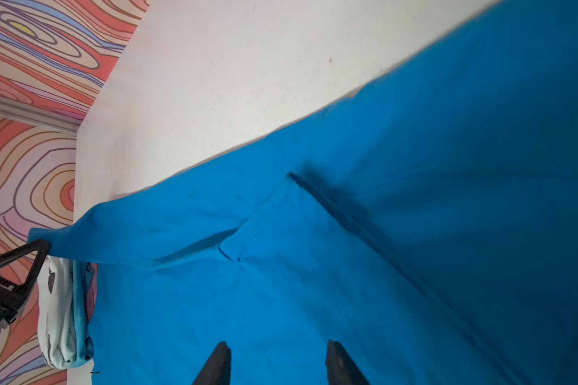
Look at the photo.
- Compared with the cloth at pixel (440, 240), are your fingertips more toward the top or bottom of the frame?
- The fingertips are closer to the bottom edge than the cloth at pixel (440, 240).
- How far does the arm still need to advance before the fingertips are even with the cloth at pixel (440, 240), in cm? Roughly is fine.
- About 3 cm along the axis.
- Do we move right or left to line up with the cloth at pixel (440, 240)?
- My answer: right.
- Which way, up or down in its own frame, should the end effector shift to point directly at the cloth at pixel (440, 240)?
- Move up.
